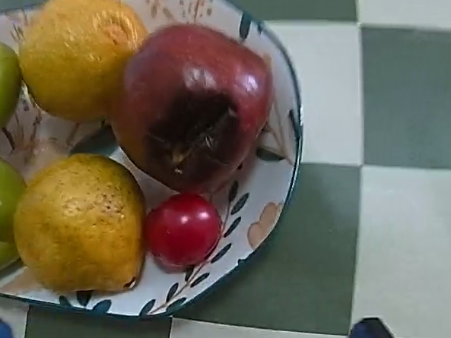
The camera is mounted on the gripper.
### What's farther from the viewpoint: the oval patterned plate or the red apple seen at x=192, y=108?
The oval patterned plate.

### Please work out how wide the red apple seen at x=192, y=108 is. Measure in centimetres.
About 5.3 cm.

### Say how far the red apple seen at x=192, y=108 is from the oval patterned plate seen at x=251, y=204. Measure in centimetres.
About 5.7 cm.

